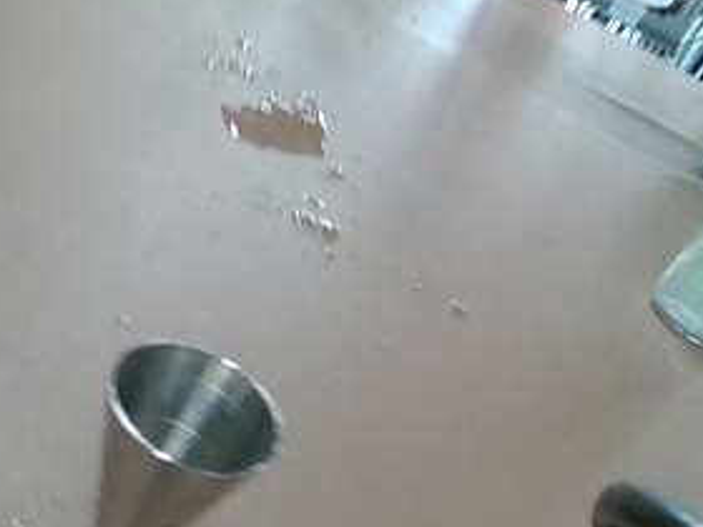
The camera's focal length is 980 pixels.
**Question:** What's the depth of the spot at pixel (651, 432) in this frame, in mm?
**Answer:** 621 millimetres

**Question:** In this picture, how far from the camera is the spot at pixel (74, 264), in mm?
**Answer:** 468 millimetres

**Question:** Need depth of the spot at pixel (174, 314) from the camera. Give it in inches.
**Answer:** 18.8 inches

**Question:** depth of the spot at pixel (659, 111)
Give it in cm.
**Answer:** 144.5 centimetres

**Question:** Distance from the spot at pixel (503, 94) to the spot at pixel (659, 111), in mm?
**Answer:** 445 millimetres

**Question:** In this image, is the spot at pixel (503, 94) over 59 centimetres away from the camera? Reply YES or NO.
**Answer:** YES

